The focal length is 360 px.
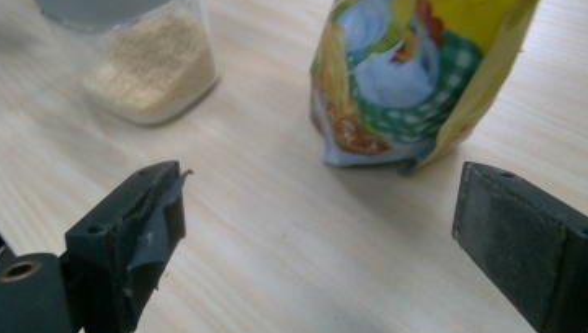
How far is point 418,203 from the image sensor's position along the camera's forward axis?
0.173 metres

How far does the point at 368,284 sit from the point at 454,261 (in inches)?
1.53

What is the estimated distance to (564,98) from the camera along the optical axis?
0.216 meters

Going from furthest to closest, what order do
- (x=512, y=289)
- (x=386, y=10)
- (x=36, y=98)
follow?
(x=36, y=98), (x=386, y=10), (x=512, y=289)

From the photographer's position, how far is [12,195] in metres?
0.187

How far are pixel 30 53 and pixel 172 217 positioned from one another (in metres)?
0.286

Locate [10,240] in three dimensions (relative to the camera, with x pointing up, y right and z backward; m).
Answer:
(-0.036, -0.138, -0.169)

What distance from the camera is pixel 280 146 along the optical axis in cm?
20.0

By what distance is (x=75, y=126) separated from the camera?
21.9 cm

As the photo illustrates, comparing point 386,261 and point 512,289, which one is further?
point 386,261

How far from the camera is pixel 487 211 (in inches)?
3.32

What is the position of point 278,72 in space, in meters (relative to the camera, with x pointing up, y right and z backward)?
(0.065, -0.011, -0.244)

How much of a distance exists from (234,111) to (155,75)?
0.050 m

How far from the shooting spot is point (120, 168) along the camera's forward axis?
0.194 meters

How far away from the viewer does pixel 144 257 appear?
0.072 metres

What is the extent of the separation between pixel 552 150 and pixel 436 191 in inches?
2.84

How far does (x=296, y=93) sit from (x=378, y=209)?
0.318 ft

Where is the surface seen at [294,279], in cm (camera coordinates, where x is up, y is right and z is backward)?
(-4.8, 0.0, -15.1)

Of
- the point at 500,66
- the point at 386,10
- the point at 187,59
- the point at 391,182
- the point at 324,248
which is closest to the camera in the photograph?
the point at 500,66

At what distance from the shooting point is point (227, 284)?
0.496ft

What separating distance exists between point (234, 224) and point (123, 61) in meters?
0.116

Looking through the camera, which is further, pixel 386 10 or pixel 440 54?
pixel 386 10

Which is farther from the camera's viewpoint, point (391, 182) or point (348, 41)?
point (391, 182)
